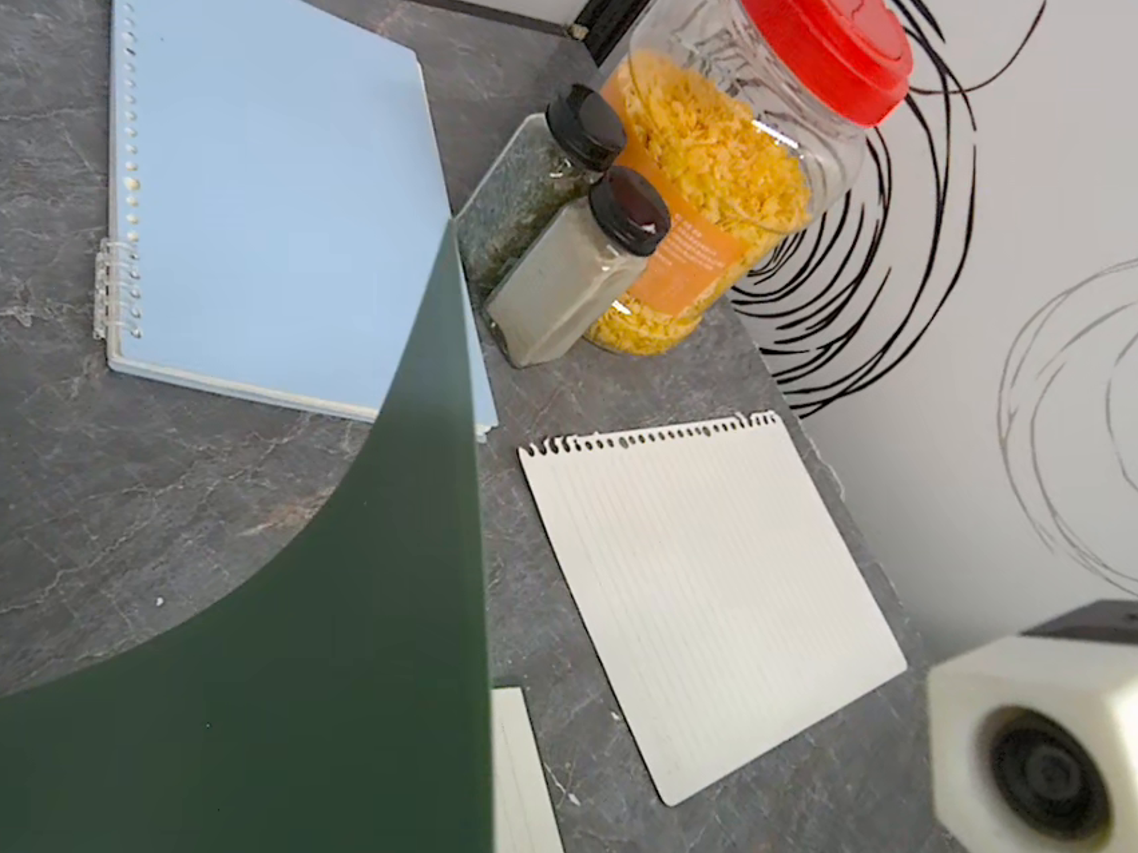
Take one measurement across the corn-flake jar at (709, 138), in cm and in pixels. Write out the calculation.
Actual size ≈ 12.5 cm
Opposite edges: (630, 51), (794, 230)
Apparent size = sqrt((794 - 630)^2 + (230 - 51)^2) = 243 px
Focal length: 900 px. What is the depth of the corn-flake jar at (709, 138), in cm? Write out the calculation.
Distance = focal length * actual size / apparent size = 900 * 12.5 / 243 = 46.3 cm
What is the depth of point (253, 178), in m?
0.445
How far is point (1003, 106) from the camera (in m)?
0.581
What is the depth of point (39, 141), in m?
0.392
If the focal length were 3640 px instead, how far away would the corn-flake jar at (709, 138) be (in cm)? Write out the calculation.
Distance = focal length * actual size / apparent size = 3640 * 12.5 / 243 = 187.2 cm
